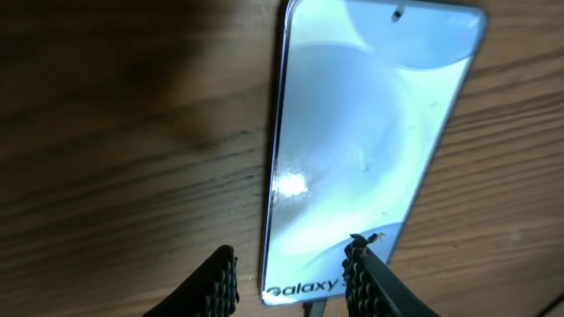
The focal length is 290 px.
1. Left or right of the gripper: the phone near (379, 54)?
Right!
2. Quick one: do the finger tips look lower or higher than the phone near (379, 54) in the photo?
Lower.
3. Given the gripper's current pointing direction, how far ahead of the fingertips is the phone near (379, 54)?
Roughly 3.2cm.
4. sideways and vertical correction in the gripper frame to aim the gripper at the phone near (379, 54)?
3.4cm to the right; 6.2cm up.
